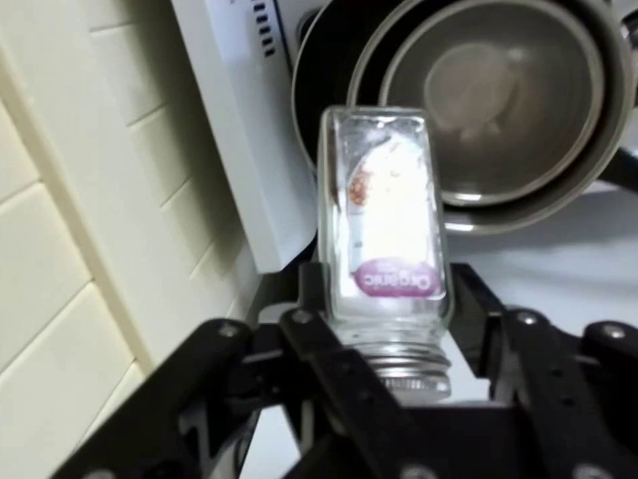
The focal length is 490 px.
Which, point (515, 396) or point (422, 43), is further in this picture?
point (422, 43)

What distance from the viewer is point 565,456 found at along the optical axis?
7.5 centimetres

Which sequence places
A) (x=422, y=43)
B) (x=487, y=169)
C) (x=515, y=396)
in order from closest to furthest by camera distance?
(x=515, y=396) → (x=422, y=43) → (x=487, y=169)

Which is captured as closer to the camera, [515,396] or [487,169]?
[515,396]

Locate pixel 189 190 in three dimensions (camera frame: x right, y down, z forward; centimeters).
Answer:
(-13.6, -5.1, 50.6)

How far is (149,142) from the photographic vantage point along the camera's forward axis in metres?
0.44

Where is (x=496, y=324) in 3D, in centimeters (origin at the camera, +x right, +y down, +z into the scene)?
(4.7, 2.2, 13.2)

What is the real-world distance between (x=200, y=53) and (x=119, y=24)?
0.07 metres

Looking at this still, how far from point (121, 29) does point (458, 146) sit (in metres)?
0.33

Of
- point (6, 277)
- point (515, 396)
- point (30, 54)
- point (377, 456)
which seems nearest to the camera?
point (377, 456)

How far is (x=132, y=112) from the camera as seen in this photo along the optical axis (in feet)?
1.39

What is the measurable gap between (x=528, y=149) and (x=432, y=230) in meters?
0.35

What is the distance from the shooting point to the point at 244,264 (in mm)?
620

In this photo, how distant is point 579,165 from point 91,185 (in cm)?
40.0

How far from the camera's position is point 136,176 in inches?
15.88

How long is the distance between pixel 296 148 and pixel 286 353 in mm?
457

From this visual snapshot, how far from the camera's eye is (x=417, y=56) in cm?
44.9

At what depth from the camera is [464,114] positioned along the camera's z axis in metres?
0.48

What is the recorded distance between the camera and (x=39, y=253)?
30.4 cm

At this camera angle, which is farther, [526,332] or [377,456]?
[526,332]

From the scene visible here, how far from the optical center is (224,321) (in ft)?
0.39

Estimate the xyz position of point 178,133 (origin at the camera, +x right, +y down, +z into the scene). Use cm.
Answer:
(-14.7, -11.1, 50.1)

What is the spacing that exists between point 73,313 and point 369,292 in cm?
25.6
